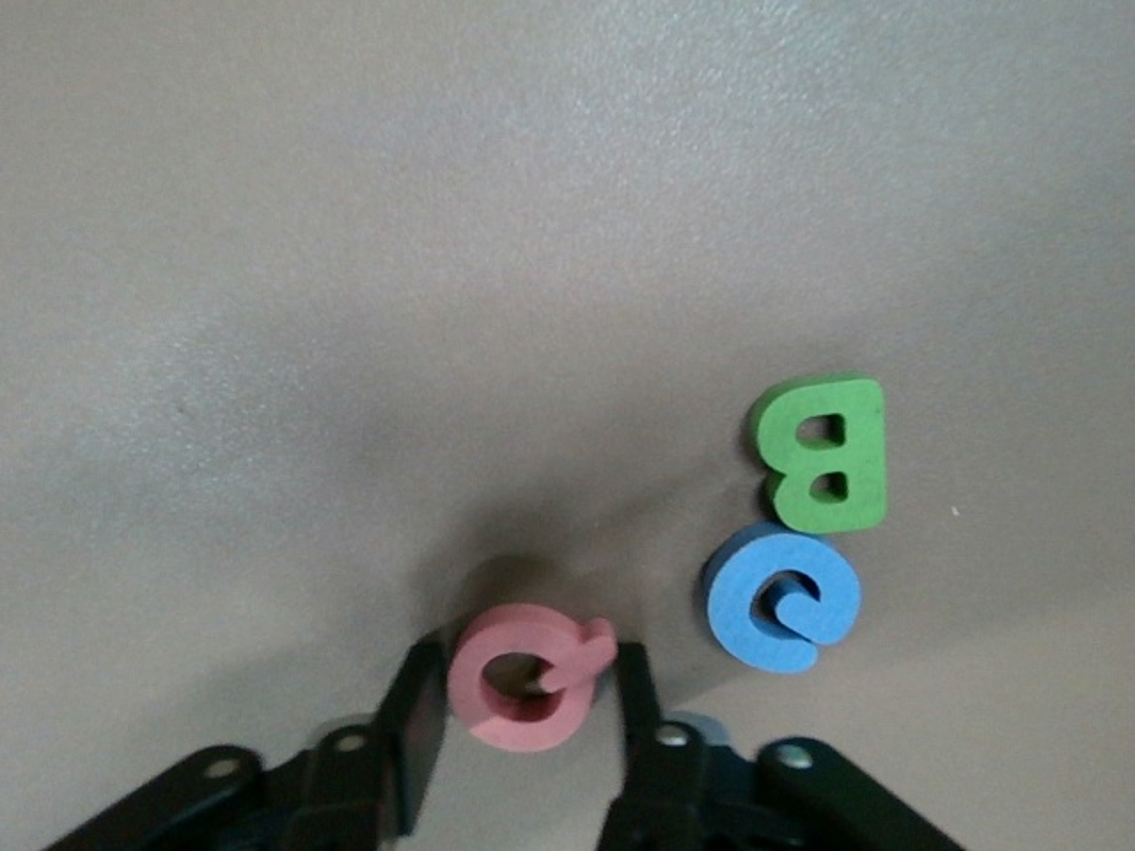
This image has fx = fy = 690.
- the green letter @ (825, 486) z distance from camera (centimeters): 14
